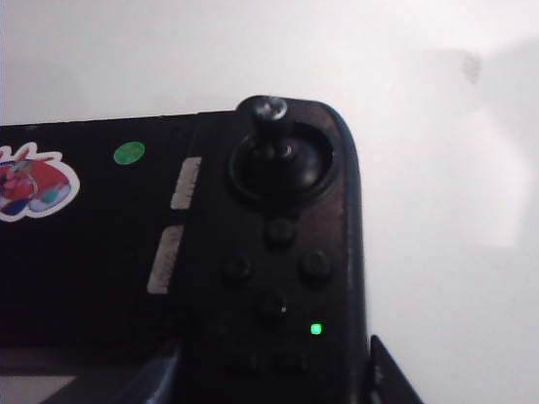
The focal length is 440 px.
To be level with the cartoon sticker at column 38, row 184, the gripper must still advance 5cm.
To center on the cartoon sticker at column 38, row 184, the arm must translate left.
